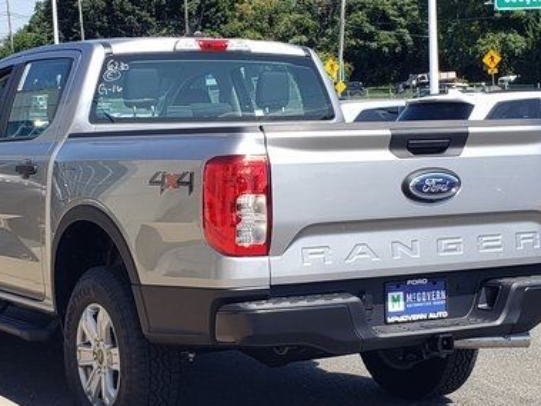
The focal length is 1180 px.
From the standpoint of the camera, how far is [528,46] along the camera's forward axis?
77.4 meters

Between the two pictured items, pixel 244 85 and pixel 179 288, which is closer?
pixel 179 288

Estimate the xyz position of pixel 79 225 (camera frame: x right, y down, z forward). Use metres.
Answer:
(-1.00, 0.12, 6.17)

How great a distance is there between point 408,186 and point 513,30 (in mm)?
75588

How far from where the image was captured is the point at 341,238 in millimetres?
5316

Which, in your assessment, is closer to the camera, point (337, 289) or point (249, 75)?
point (337, 289)

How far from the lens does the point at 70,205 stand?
20.1 ft

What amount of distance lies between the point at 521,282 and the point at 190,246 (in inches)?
65.5

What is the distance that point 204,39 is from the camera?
7141 millimetres

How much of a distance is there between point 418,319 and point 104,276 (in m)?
1.56

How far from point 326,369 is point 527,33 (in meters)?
73.2

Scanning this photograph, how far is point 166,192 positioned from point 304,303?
81cm

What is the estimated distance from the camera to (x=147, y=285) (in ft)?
17.9

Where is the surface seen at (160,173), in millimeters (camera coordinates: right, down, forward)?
(-503, -134, 5400)

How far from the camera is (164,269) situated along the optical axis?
17.6 feet

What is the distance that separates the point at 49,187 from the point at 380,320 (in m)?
2.04

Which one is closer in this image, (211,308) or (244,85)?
(211,308)

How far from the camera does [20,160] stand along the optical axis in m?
6.74

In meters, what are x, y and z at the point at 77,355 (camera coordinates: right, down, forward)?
(-1.00, 0.79, 6.06)

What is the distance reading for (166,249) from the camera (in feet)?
17.6

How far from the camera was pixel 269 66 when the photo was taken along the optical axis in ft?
24.0
